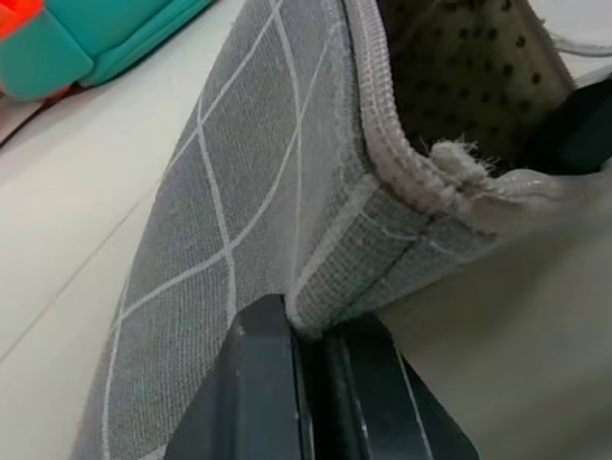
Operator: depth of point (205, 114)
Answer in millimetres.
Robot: Roughly 157 mm.
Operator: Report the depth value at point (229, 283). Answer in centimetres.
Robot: 11.8 cm.
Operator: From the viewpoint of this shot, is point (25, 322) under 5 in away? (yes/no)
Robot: No.
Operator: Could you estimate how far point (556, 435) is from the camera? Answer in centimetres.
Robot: The camera is 13.3 cm from point (556, 435).
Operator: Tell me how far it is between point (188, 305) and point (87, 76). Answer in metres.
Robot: Roughly 0.422 m in a straight line.
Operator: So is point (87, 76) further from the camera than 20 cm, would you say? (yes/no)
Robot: Yes.
